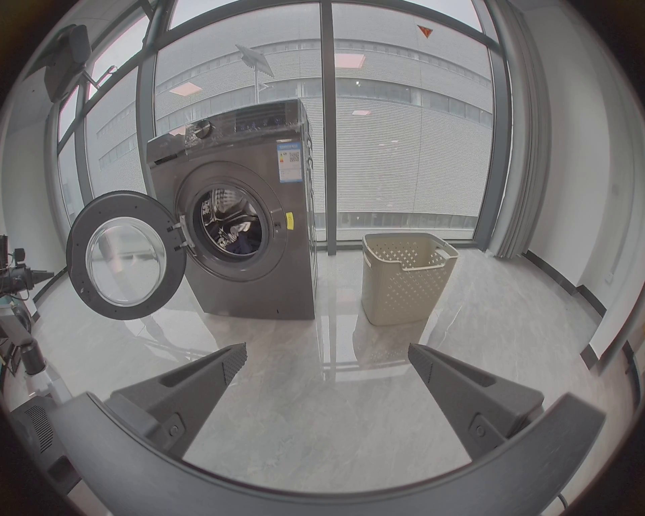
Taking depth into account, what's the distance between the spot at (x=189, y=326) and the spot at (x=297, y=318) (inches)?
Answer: 22.4 in
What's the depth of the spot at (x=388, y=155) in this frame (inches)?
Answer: 42.7 in
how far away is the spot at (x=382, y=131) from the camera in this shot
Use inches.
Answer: 39.4 in
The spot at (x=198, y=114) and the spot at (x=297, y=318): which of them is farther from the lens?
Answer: the spot at (x=198, y=114)
